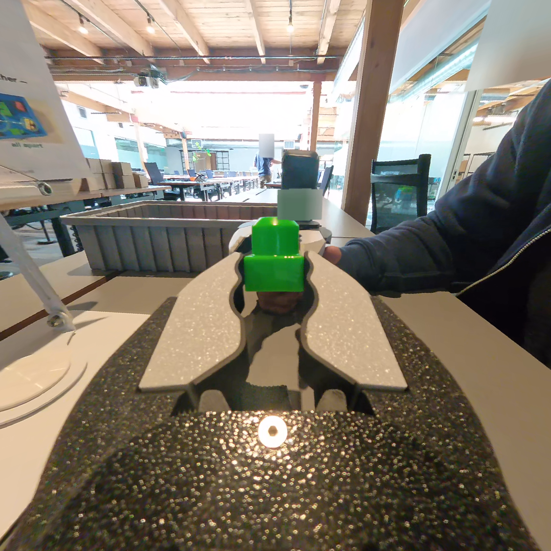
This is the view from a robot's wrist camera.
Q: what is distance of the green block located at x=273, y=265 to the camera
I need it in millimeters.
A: 120
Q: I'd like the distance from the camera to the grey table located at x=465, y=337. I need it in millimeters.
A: 279
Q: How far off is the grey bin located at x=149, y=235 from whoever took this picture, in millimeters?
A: 410
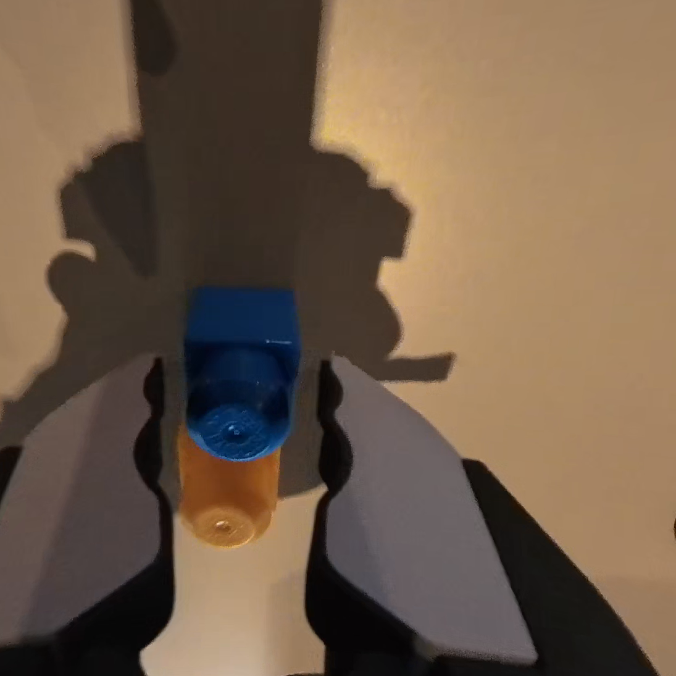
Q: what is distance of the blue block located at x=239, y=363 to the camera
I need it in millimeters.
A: 123
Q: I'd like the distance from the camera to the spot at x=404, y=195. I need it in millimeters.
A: 158
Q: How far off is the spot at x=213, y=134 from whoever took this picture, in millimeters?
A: 142
